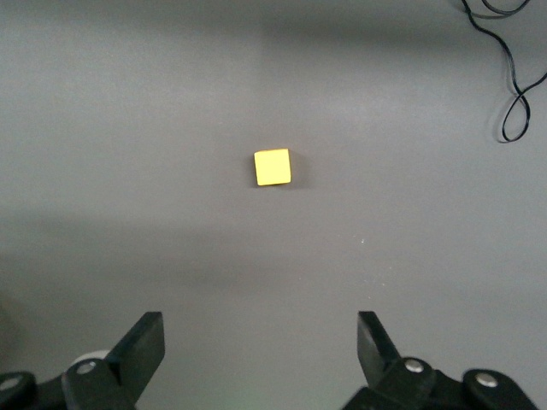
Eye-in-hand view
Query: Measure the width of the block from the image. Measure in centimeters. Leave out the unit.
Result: 5.3
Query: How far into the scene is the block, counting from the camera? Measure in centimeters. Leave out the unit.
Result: 49.6
